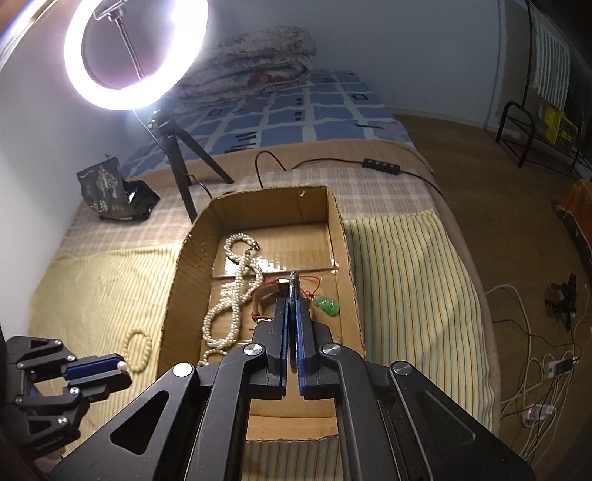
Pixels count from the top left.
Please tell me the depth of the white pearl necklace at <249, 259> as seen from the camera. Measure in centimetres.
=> 27.4
